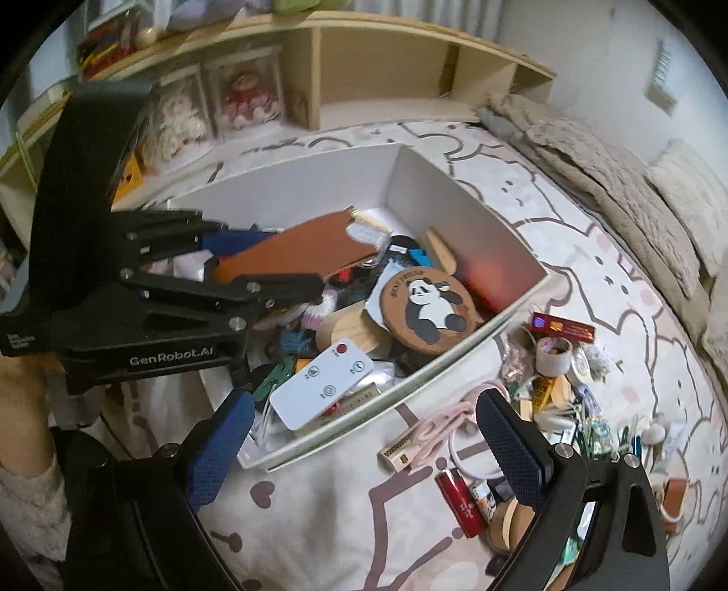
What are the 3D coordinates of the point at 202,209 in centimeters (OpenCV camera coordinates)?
(-17.8, -11.3, 25.4)

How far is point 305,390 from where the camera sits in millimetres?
210

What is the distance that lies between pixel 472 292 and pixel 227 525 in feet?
1.212

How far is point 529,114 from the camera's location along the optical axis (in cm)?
59.5

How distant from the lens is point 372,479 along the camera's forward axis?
22.8cm

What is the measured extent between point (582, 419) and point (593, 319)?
0.644 feet

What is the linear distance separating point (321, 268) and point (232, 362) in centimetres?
8.5

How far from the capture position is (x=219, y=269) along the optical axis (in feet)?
0.516

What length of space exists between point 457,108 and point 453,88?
172mm

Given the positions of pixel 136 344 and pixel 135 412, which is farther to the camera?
pixel 135 412

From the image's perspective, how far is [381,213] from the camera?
16.43 inches

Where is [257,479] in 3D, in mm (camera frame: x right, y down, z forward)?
(-100, 153, 212)

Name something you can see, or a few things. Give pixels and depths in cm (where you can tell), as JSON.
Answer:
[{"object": "red tube", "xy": [460, 503], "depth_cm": 21.3}, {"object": "panda coaster", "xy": [428, 309], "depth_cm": 26.6}, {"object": "white remote", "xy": [321, 384], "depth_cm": 21.3}, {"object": "pink cable", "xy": [437, 428]}, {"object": "box", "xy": [501, 241], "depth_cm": 27.9}]

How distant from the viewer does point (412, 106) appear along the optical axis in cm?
69.3

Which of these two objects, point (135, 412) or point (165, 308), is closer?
point (165, 308)

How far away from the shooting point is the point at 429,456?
244 millimetres

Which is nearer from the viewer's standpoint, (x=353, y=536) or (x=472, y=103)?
(x=353, y=536)

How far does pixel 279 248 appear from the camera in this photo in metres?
0.169
